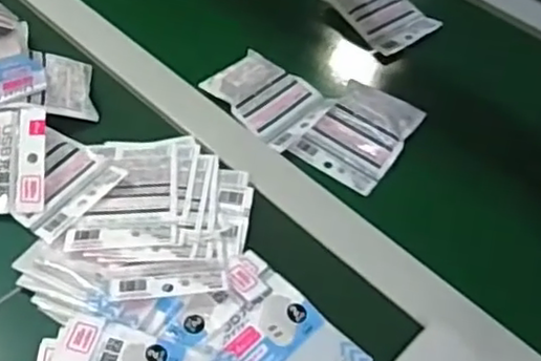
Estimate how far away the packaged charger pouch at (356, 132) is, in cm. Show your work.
Edges: (384, 92), (327, 175)
Real size ≈ 10.6 cm
Size in pixels = √((384 - 327)² + (175 - 92)²) = 101 px
Focal length ≈ 690 px
Depth = focal length · real size / size in pixels = 690 · 10.6 / 101 = 72.4 cm
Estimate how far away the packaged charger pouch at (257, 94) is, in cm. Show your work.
Edges: (227, 66), (306, 132)
Real size ≈ 11.4 cm
Size in pixels = √((306 - 227)² + (132 - 66)²) = 103 px
Depth = focal length · real size / size in pixels = 690 · 11.4 / 103 = 76.4 cm
